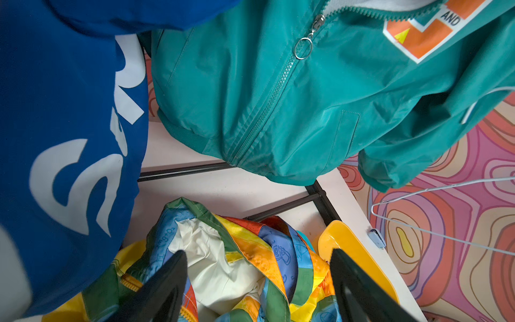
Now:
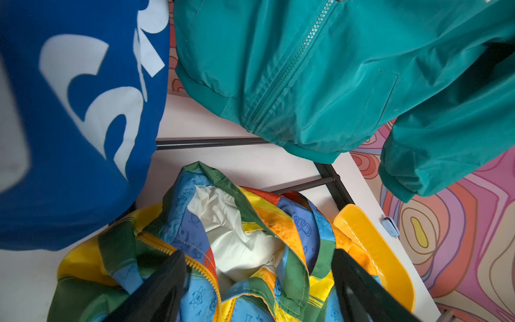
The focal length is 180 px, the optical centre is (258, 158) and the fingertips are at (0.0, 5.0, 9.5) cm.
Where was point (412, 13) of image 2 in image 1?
[362, 69]
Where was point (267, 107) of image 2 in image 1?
[246, 147]
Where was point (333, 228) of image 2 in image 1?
[311, 254]
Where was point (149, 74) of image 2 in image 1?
[129, 123]
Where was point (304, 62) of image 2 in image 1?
[275, 110]
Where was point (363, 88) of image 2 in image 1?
[331, 127]
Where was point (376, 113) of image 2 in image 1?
[344, 147]
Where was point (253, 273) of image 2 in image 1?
[236, 304]
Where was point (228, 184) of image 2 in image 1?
[210, 218]
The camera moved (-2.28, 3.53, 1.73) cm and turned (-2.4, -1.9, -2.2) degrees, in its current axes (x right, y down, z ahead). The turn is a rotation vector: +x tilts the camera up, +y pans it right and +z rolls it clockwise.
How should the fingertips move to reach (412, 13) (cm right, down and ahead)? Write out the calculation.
In image 1: (362, 69)
Lens distortion: small
Without the rotation = (362, 69) rotated by (2.4, 1.9, 2.2) degrees = (376, 62)
Shift in y = 62 − 13 = 49 px
Pixels from centre = 62 − 158 = -96 px
Depth = (focal length × move down − pixels from centre × move ahead) ÷ shift = (180 × 3.53 − (-96) × 1.73) ÷ 49 = (635.4 − (-166.08)) ÷ 49 = 801.48 ÷ 49 = 16.4 cm
Right of the camera ≈ 14.1 cm
Down from the camera ≈ -12.4 cm
Offset = (right, down, depth) − fingertips = (14.1, -12.4, 16.4) − (0.0, 5.0, 9.5) = (14.1, -17.4, 6.9) cm
Is that point where the fingertips would close? no
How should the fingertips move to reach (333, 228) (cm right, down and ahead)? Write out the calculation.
In image 1: (311, 254)
Lens distortion: small, but non-square pixels can throw off triangulation
Depth by eye ≈ 27.2 cm
Right of the camera ≈ 11.3 cm
Down from the camera ≈ 9.8 cm
Offset = (right, down, depth) − fingertips = (11.3, 9.8, 27.2) − (0.0, 5.0, 9.5) = (11.3, 4.8, 17.7) cm
Is that point where the fingertips would close? no
